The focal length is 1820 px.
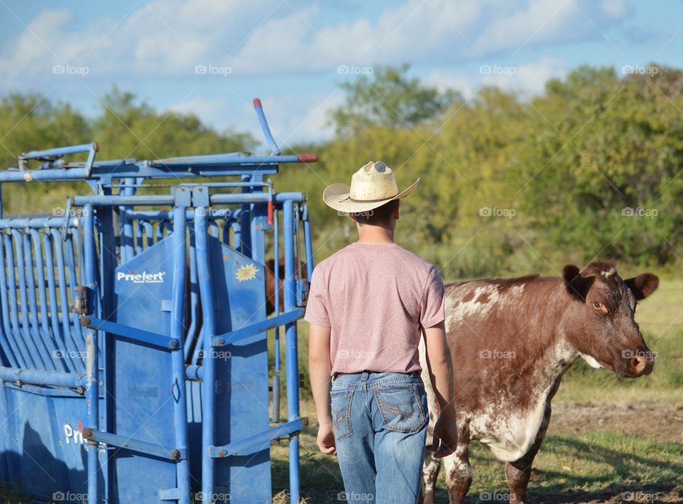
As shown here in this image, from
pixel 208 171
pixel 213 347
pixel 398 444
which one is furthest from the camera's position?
pixel 208 171

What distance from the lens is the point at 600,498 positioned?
14461 millimetres

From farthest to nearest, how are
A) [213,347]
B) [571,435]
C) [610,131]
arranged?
[610,131] → [571,435] → [213,347]

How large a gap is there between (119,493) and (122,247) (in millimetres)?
2849

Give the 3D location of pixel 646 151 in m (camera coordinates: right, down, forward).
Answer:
(9.51, -3.13, 56.62)

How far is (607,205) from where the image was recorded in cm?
6066

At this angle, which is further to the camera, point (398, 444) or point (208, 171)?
point (208, 171)

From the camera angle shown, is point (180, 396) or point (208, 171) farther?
point (208, 171)

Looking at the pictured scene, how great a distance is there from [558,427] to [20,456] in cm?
752

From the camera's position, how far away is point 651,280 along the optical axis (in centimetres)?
1263

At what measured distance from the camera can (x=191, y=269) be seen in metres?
12.3

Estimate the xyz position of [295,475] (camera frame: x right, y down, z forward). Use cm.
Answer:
(-30, 146, 1189)

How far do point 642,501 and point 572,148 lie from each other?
45.7 m

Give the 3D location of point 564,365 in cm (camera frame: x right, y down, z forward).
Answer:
(156, 79, 1274)

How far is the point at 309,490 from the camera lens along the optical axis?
14.7 m

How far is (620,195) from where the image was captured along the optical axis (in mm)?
60281

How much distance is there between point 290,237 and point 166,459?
168 cm

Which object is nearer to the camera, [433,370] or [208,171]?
[433,370]

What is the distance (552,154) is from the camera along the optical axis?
62.4m

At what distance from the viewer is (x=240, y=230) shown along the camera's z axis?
48.9 feet

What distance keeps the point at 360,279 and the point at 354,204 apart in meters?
0.43

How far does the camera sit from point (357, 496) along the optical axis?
7.23m

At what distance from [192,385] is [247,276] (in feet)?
5.56
